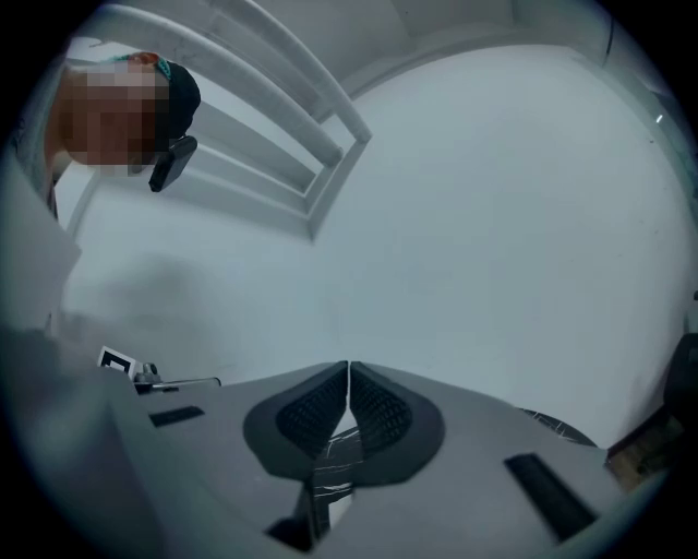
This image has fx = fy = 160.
depth order the bare wall @ (491, 218) vs point (326, 323) - farther: point (326, 323)
viewer distance to point (461, 376) (mm): 465
point (307, 167) distance from lens (mm): 847
point (454, 317) distance from lens (mm): 503
point (456, 218) depth (from camera) (mm): 513
point (468, 288) depth (from camera) (mm): 485
lens-to-point (479, 378) distance (mm): 430
